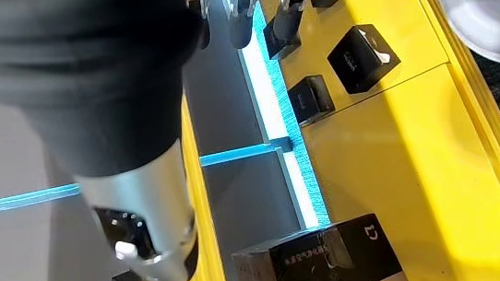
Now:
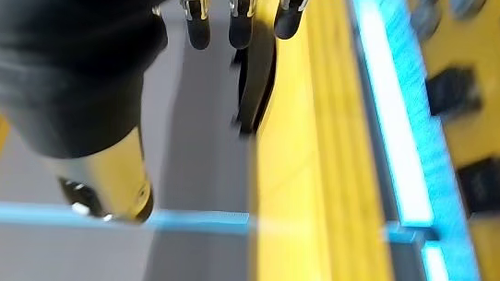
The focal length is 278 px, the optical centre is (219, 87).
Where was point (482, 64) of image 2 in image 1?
hidden
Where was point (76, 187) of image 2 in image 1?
on the gripper
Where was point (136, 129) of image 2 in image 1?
on the gripper
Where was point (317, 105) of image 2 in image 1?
hidden
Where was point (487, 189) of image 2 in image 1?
[304, 102]
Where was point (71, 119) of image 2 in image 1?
on the gripper
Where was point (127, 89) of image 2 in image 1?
on the gripper
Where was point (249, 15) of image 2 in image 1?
on the gripper
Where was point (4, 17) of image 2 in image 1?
on the gripper
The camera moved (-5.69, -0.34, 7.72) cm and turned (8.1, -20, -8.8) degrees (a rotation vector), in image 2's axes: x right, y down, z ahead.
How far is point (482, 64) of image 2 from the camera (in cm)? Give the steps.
Same point in image 1: hidden, so can't triangulate
Depth ≈ 53.2 cm
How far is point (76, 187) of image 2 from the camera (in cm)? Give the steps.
Same point in image 1: it moves with the camera, so can't triangulate
Depth ≈ 11.6 cm
